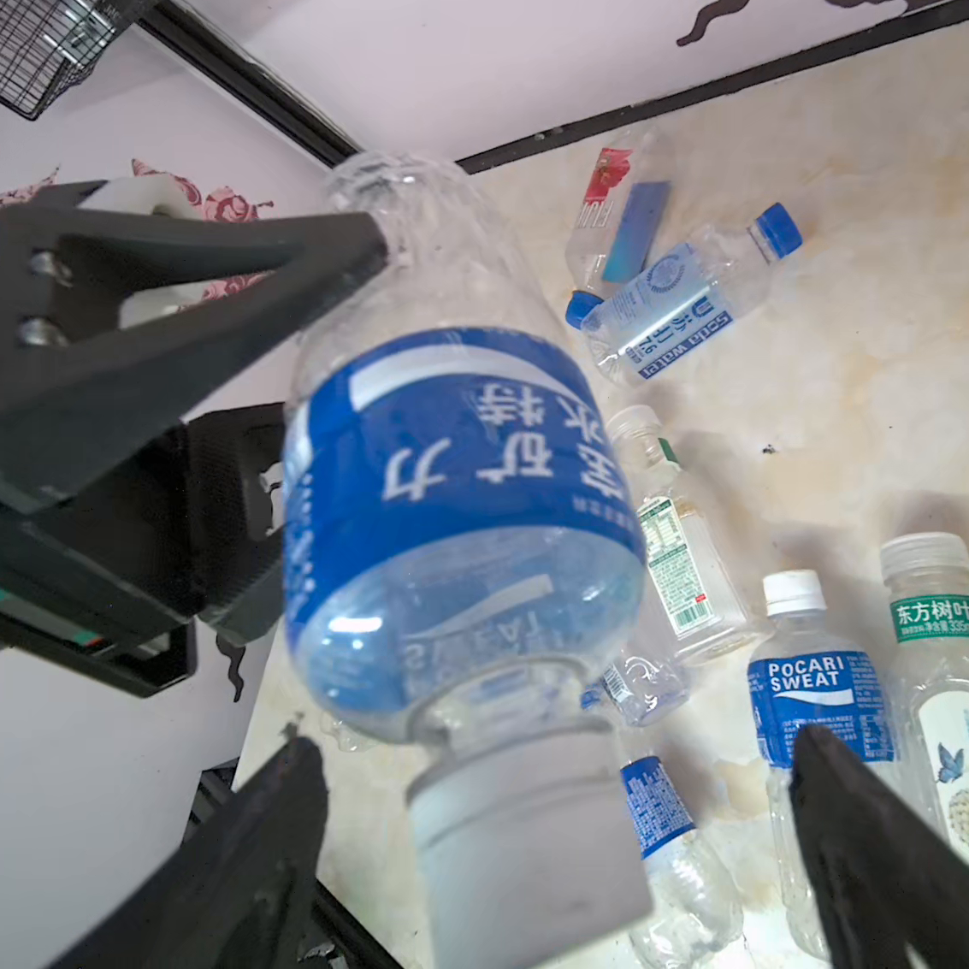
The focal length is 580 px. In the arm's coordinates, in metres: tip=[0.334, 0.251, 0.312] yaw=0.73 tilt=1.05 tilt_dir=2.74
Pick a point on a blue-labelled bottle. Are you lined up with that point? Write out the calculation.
Blue-labelled bottle: at (815, 683)
Going straight down, the gripper lands at: (548, 760)
Gap right in the picture ≈ -0.012 m (as if seen from straight overhead; perspective puts the point's pixel right of the landing spot)
Gap up in the picture ≈ 0.018 m
Picture right, in the arm's axes = (cos(yaw), sin(yaw)) = (cos(0.73), sin(0.73)) = (0.745, 0.667)
Picture up, in the arm's axes = (-sin(yaw), cos(yaw)) = (-0.667, 0.745)
Move = gap right · picture right + gap up · picture up = -0.012 · (0.745, 0.667) + 0.018 · (-0.667, 0.745) = (-0.021, 0.005) m
Goal = tip + move = (0.334, 0.251) + (-0.021, 0.005) = (0.313, 0.256) m
Length of the move = √((-0.021)² + 0.005²) = 0.022 m
Lined up (within 0.02 m)? 0.022 ≥ 0.02, so no
